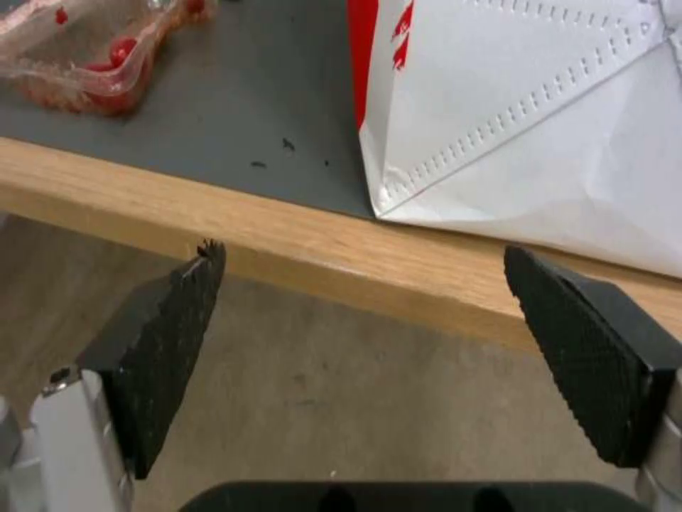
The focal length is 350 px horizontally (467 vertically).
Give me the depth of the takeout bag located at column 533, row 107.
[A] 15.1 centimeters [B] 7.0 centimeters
[A] 15.1 centimeters
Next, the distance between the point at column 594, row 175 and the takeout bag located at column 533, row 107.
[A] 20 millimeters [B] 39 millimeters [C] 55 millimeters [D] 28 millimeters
[B] 39 millimeters
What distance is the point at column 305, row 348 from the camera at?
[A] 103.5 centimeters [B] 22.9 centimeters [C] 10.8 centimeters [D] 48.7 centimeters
[A] 103.5 centimeters
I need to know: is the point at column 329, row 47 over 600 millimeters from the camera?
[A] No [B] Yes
[A] No
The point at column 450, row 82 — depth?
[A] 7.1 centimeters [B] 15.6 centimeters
[B] 15.6 centimeters
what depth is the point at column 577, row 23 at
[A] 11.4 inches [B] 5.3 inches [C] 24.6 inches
[B] 5.3 inches
